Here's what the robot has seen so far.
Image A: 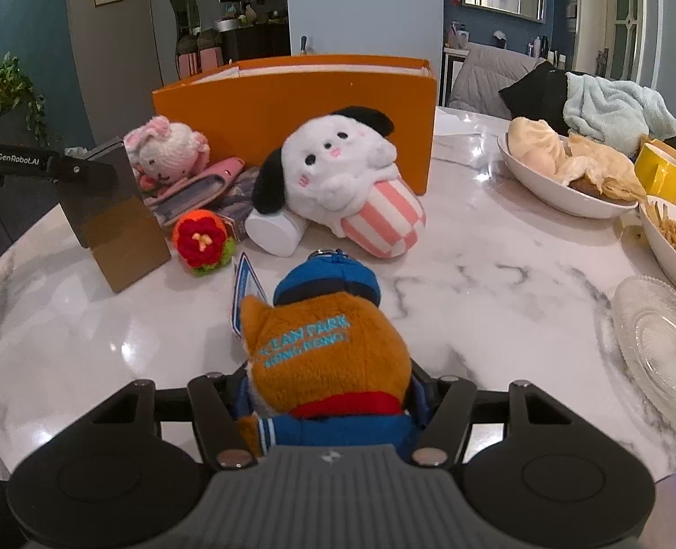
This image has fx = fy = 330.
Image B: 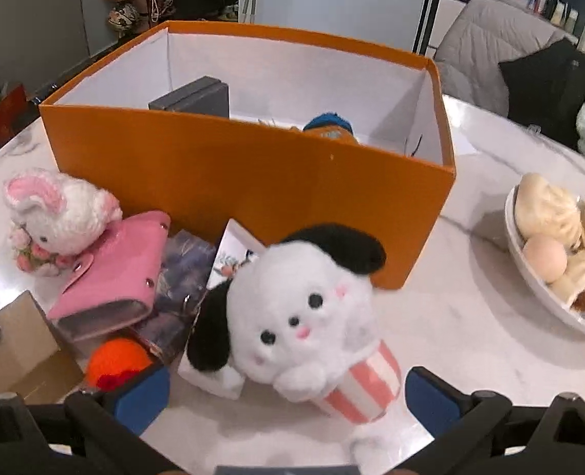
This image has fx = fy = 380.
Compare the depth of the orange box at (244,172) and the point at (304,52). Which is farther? point at (304,52)
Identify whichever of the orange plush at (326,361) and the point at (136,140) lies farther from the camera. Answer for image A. point at (136,140)
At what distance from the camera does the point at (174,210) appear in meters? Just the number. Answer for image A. 0.232
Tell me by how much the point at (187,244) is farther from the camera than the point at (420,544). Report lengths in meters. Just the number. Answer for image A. 0.173
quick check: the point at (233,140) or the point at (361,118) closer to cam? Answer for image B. point at (233,140)
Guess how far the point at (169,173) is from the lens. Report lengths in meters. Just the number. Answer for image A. 0.245
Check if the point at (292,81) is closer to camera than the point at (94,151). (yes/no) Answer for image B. No.
